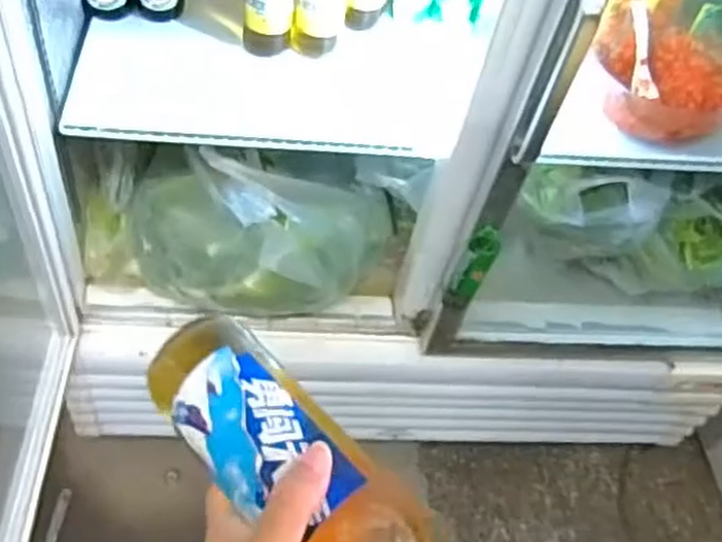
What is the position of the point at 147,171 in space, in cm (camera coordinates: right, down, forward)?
(-34.0, -16.1, 115.0)

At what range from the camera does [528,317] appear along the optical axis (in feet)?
4.252

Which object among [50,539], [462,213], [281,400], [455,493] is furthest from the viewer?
[455,493]

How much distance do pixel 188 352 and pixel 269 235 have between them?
23.22 inches

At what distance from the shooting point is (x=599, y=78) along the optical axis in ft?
3.251

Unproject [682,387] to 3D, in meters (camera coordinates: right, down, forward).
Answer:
(0.538, 0.186, 1.348)

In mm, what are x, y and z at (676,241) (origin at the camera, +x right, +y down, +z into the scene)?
(501, -56, 1243)

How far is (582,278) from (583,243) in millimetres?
170

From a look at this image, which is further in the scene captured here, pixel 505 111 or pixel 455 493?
pixel 455 493

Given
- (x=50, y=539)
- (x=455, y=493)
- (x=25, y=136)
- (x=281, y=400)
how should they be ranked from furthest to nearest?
(x=455, y=493) → (x=50, y=539) → (x=25, y=136) → (x=281, y=400)

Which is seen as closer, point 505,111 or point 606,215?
point 505,111

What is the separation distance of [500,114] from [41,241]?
23.66 inches

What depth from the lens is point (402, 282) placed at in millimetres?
1203

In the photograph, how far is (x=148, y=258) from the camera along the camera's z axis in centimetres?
116.2

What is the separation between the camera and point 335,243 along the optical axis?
3.526 ft

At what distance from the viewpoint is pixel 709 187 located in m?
1.213

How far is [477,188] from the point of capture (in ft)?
3.145

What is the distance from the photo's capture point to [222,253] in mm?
1075

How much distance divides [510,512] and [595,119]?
0.821 meters

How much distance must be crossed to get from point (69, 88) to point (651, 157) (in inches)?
31.76

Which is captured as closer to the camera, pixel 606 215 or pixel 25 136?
pixel 25 136

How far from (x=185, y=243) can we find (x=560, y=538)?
2.979ft

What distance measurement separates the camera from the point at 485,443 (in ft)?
5.255
